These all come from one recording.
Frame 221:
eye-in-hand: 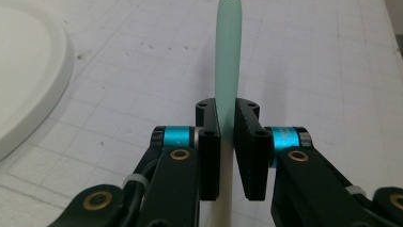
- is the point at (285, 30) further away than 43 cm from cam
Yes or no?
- no
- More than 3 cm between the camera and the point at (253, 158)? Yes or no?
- yes
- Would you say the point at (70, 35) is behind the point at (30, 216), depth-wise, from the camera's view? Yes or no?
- yes
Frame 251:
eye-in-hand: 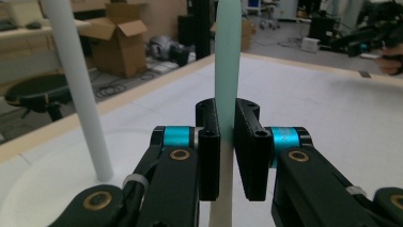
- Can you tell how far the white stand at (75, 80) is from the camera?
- approximately 21.4 cm
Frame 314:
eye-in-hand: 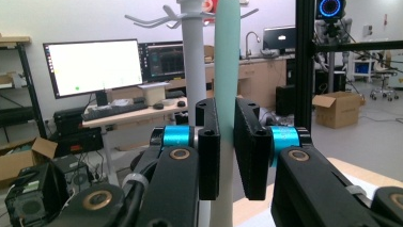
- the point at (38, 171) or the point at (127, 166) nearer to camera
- the point at (38, 171)
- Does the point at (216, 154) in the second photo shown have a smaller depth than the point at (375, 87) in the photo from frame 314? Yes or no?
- yes
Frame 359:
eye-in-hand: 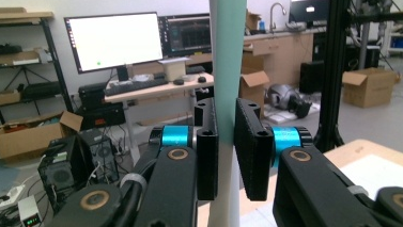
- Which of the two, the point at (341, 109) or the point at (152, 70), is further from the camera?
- the point at (341, 109)
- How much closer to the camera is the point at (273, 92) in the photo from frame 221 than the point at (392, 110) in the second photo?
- 24.6 cm
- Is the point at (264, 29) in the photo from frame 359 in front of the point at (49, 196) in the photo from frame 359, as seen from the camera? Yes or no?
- no
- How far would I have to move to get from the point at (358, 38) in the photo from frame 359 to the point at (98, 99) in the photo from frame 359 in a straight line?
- approximately 354.2 cm
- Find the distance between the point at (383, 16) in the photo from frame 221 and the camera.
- approximately 23.2 cm
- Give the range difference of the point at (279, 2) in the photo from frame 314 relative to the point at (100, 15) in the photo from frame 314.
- approximately 108.1 cm
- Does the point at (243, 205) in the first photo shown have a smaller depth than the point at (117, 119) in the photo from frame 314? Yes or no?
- yes
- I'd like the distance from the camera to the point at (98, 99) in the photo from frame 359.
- approximately 272.8 cm
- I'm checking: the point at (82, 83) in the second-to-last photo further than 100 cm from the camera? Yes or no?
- yes
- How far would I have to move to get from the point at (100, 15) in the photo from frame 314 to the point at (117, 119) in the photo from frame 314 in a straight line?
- approximately 182.3 cm
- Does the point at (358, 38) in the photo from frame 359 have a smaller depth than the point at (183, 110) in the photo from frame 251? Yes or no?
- no
